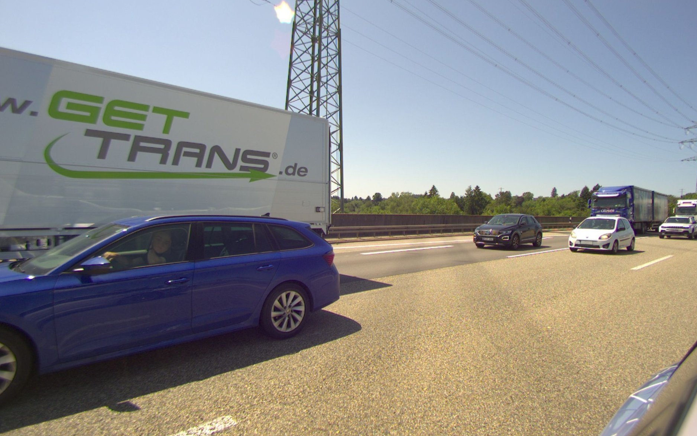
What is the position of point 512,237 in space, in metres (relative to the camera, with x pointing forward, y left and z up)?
(15.76, -7.00, -0.78)

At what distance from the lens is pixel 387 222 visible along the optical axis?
23.3 metres

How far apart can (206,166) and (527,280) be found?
7.26 m

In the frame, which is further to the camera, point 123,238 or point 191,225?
point 191,225

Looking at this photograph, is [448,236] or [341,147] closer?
[448,236]

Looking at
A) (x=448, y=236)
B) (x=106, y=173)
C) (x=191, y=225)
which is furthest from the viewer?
(x=448, y=236)

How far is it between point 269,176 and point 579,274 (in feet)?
25.8

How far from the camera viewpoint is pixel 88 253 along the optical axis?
3300 mm

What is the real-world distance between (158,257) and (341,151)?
47.1 metres

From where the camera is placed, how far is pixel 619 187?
29.3m

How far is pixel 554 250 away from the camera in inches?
599

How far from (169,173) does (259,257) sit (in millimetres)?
3234

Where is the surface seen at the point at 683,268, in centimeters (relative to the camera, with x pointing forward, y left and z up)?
(1029, -928, -135)

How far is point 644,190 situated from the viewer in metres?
31.6

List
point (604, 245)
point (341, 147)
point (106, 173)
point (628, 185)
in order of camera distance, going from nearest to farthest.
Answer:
point (106, 173) < point (604, 245) < point (628, 185) < point (341, 147)

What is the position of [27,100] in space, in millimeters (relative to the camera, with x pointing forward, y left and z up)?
(5147, 4525, 1586)

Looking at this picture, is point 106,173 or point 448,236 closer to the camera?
point 106,173

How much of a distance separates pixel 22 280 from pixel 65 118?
3.58 metres

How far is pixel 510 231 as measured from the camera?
51.1ft

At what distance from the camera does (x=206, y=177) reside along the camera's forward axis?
6.84 meters

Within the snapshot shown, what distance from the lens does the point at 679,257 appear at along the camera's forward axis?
43.0ft

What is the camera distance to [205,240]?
3.89m

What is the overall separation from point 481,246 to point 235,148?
13114mm
